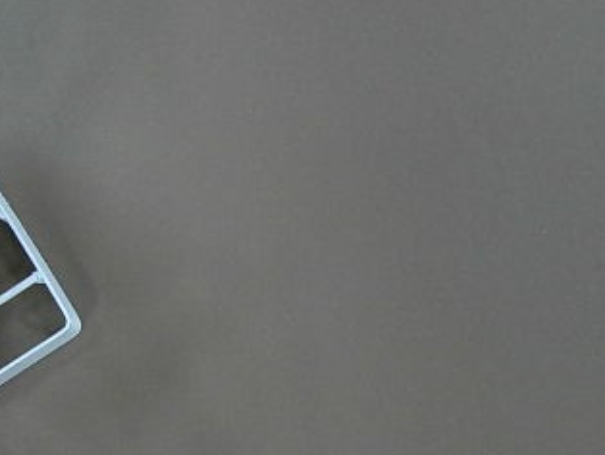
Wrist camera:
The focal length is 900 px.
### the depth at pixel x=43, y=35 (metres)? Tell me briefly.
The range from the camera to pixel x=43, y=35 is 0.417 meters.

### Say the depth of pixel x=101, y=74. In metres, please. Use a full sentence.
Seen from the camera, pixel x=101, y=74 lies at a depth of 0.410 meters.

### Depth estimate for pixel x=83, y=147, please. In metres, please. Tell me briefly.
The camera's distance to pixel x=83, y=147 comes out to 0.403 meters.

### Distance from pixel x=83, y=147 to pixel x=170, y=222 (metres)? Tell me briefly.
Pixel x=170, y=222 and pixel x=83, y=147 are 0.052 meters apart.

